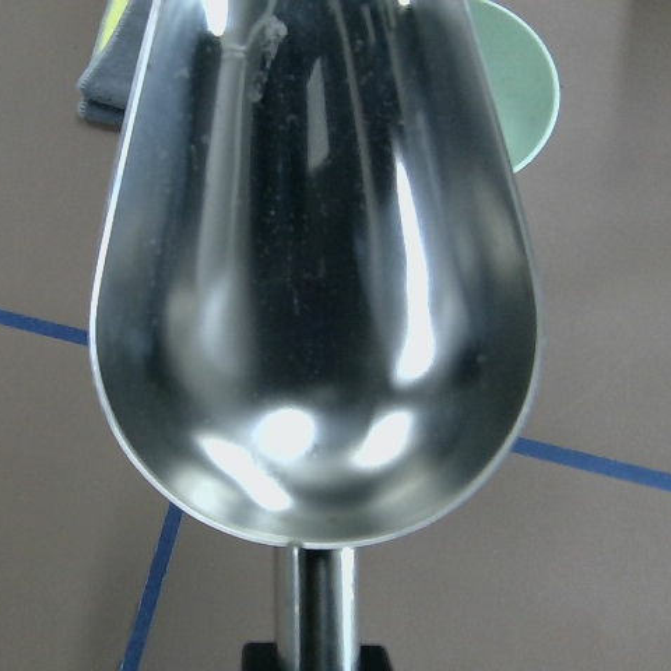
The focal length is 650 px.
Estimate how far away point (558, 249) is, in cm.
40.8
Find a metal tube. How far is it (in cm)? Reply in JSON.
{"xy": [319, 639], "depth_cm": 12.5}
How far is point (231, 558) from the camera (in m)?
0.38
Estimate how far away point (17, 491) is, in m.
0.40
